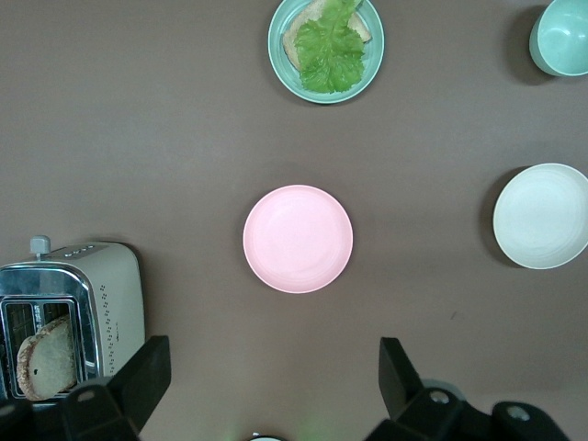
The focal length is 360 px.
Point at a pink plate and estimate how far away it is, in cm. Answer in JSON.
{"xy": [299, 233], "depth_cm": 66.1}
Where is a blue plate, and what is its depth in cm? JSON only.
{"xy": [374, 48], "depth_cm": 60.4}
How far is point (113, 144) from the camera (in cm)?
63.2
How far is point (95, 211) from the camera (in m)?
0.65
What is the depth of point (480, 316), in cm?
69.4
